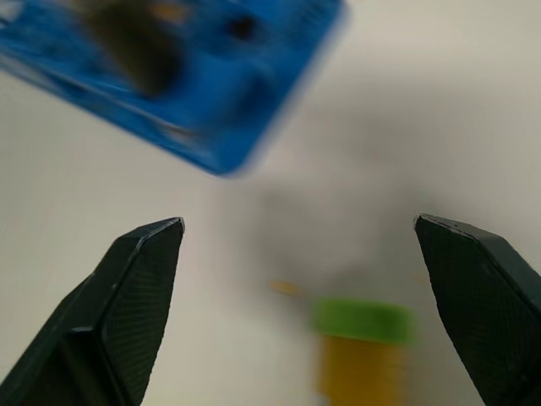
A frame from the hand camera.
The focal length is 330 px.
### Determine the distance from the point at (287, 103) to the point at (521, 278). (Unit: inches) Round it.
approx 6 inches

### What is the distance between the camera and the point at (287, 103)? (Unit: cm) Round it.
That's 18 centimeters.

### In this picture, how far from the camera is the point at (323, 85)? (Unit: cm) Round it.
Close to 18 centimeters.

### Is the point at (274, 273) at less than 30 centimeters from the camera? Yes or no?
yes

